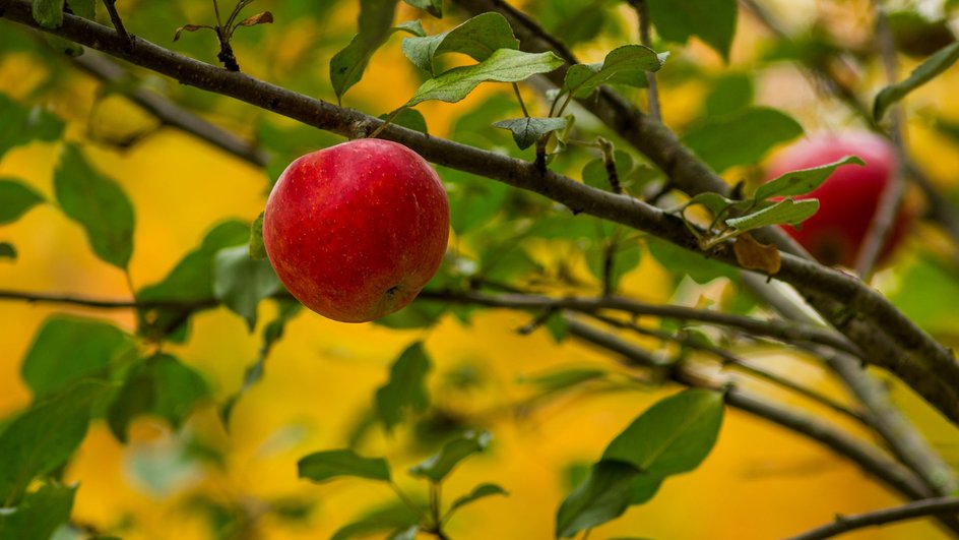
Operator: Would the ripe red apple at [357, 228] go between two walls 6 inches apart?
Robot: Yes.
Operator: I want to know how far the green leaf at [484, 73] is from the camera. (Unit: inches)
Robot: It's 21.2 inches away.
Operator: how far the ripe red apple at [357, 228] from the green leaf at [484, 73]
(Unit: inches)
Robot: Approximately 2.9 inches.
